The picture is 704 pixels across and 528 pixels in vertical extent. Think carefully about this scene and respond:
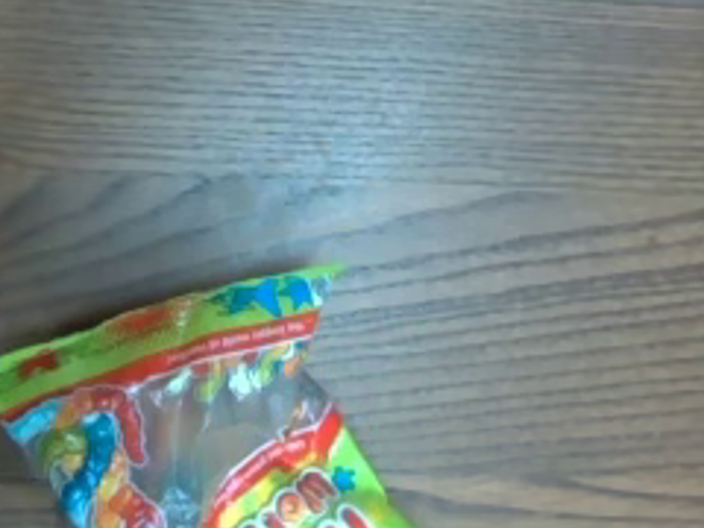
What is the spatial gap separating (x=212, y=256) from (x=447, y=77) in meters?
0.124

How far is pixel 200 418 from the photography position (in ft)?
1.126

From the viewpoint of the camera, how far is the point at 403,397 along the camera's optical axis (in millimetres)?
405

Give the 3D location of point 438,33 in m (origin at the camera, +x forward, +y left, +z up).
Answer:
(0.402, -0.036, 0.097)

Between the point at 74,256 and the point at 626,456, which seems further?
the point at 626,456

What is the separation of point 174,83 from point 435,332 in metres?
0.150

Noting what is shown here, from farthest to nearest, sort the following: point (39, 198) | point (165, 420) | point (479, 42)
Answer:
point (479, 42)
point (39, 198)
point (165, 420)

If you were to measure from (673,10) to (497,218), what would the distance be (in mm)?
121

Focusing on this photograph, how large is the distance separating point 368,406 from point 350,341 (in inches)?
1.09

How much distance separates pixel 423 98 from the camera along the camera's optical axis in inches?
15.82

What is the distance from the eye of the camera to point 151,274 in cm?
38.0

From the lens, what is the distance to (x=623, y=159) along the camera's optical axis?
0.423m

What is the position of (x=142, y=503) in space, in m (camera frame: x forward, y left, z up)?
(0.332, 0.073, -0.083)

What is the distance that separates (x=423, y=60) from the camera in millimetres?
401

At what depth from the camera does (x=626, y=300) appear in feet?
1.397

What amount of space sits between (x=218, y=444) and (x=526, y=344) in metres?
0.142

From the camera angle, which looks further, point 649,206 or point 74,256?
point 649,206

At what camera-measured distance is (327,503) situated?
1.235 ft

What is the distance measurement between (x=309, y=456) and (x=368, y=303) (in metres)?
0.067

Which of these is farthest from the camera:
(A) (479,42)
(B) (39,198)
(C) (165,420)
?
(A) (479,42)

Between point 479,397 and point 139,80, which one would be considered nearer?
point 139,80

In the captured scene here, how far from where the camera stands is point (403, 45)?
399mm

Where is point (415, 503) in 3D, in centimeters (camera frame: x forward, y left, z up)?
(40.9, -2.5, -9.9)
